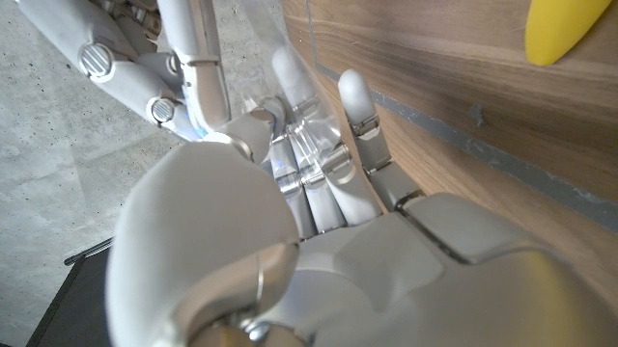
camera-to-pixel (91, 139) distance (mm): 657
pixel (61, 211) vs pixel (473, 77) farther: pixel (61, 211)
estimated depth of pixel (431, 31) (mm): 217
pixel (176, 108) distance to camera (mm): 105
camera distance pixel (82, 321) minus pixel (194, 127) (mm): 414
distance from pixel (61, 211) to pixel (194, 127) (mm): 1003
